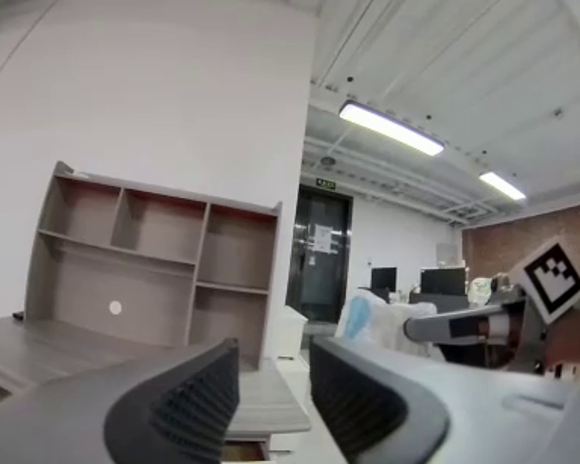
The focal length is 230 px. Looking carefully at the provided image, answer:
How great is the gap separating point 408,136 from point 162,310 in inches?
91.82

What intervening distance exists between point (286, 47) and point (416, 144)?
5.141ft

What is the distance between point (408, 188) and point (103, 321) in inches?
171.99

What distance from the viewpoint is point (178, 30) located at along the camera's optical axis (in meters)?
0.942

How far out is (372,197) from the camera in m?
4.191

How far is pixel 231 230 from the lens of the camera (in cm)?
86.3

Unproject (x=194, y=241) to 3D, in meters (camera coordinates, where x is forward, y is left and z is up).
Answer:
(0.817, 0.364, -0.035)

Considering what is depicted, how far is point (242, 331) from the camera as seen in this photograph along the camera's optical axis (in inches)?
32.09

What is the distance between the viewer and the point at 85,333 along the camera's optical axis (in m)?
0.598

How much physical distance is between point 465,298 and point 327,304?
2.209 meters

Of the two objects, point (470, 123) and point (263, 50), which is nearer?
point (263, 50)

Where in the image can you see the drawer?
(243, 455)

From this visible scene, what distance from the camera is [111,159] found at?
0.761 meters

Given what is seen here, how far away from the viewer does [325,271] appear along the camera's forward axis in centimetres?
375.8

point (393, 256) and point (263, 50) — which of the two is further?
point (393, 256)

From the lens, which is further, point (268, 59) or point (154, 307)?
point (268, 59)

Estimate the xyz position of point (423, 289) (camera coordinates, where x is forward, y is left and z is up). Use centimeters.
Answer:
(240.0, -155.3, -66.3)

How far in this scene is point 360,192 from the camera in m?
4.131
